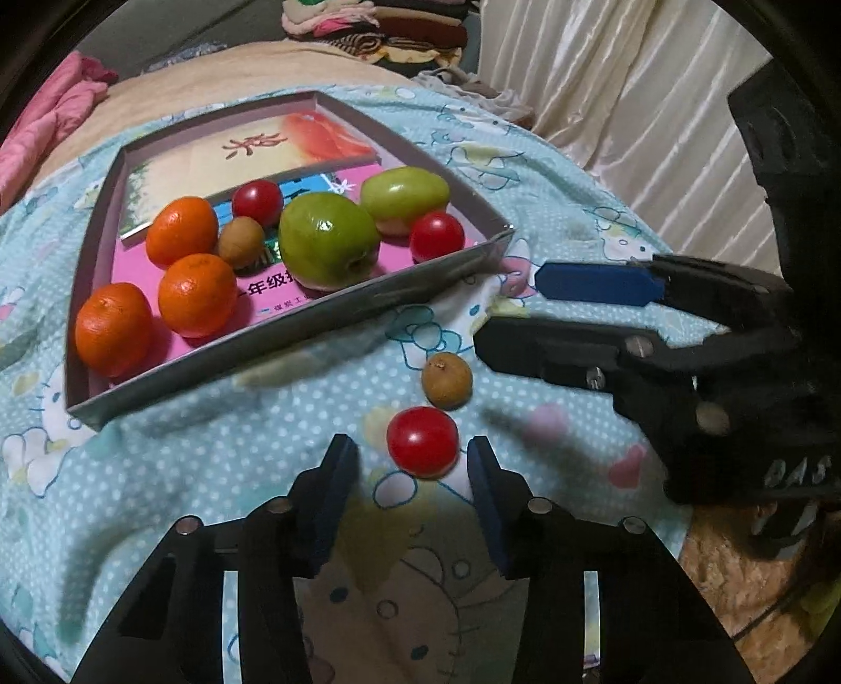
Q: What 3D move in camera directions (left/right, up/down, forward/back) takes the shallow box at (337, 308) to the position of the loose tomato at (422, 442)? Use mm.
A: right 32 mm, then down 50 mm, then back 2 mm
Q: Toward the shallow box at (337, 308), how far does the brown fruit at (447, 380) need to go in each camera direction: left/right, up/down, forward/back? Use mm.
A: left 44 mm, then up 28 mm, then back 20 mm
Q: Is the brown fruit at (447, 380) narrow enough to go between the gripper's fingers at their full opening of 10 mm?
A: no
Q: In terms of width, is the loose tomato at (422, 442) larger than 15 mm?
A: yes
